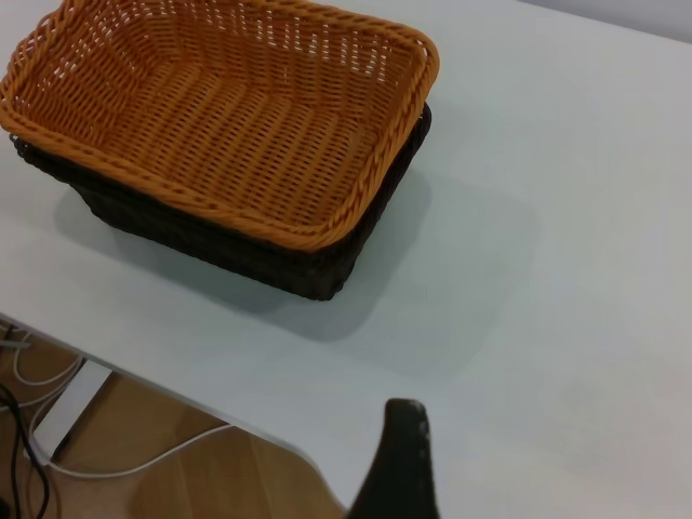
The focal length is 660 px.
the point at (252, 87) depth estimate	23.6 inches
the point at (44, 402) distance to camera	48.3 inches
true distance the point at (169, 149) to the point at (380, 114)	7.3 inches
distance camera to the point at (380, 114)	21.8 inches
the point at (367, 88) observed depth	21.2 inches
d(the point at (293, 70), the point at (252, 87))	2.1 inches
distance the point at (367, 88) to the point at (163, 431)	34.1 inches
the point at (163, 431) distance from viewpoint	47.1 inches
